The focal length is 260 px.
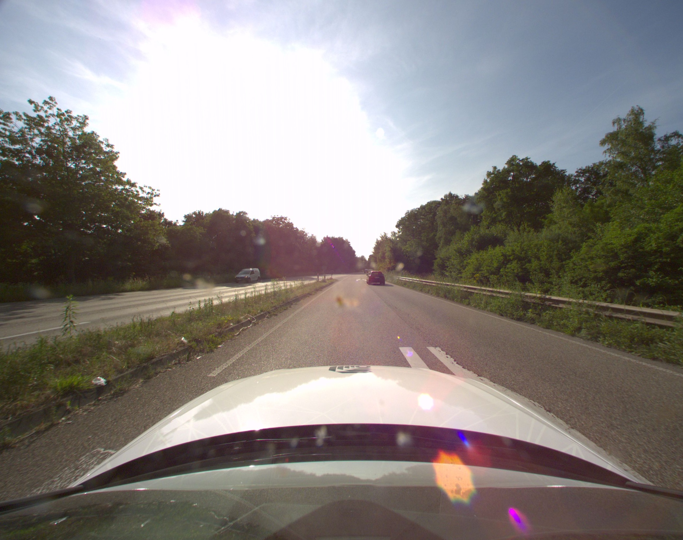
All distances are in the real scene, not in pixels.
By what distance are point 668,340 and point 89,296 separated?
24654 mm

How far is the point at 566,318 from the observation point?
648 cm

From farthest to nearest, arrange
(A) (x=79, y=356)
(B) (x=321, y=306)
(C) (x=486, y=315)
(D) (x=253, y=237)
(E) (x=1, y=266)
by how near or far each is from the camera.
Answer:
(D) (x=253, y=237) > (E) (x=1, y=266) > (B) (x=321, y=306) > (C) (x=486, y=315) > (A) (x=79, y=356)

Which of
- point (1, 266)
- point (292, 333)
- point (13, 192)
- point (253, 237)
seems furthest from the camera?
point (253, 237)

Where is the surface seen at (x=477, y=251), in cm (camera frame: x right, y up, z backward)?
(1453, 191, -2839)

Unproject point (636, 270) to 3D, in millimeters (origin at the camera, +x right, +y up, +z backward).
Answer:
(12848, -67, -11321)

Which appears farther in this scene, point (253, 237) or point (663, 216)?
point (253, 237)

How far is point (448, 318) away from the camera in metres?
8.36

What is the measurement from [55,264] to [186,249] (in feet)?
37.0

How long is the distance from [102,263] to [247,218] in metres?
22.1

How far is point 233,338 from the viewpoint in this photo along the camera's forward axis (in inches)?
226

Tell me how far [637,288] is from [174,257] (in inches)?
1557

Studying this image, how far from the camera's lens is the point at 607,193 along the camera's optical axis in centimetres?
2443

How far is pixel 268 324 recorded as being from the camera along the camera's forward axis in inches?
291

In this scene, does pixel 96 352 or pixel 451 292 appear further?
pixel 451 292

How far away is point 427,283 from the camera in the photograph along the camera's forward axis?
60.8ft

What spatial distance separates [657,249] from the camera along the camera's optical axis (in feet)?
36.8

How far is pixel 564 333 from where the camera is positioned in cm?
613

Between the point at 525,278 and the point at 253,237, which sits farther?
the point at 253,237

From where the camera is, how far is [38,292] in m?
14.9

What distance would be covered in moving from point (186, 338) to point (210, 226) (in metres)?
41.2

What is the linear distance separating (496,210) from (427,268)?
3250 cm

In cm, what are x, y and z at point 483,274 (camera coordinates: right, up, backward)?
(1264, -57, -2346)
